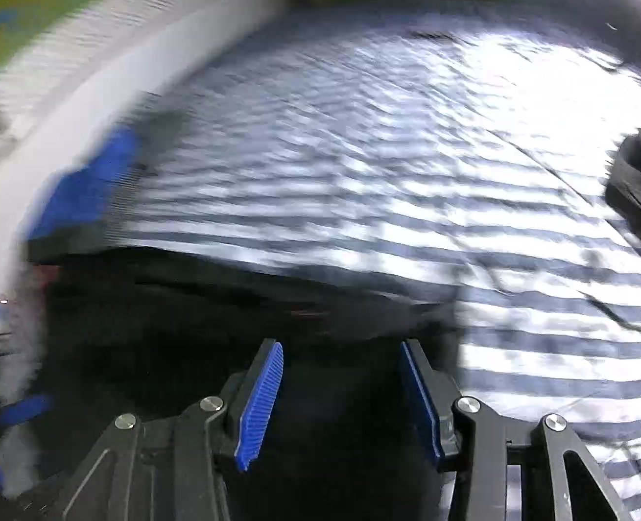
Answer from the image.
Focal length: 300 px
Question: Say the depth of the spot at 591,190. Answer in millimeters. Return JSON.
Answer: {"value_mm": 149}

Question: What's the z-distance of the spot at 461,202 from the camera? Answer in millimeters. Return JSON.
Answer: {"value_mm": 179}

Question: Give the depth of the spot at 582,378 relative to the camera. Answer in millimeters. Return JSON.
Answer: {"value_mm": 98}

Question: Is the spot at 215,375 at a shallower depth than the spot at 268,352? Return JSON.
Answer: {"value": false}

